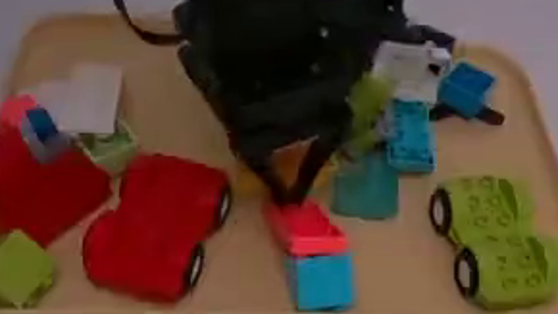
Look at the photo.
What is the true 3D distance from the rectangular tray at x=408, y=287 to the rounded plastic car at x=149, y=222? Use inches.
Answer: 6.1
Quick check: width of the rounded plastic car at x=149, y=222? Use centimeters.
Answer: 5.6
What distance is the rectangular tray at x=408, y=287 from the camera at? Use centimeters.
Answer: 45.2
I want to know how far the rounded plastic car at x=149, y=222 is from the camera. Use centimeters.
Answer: 42.0
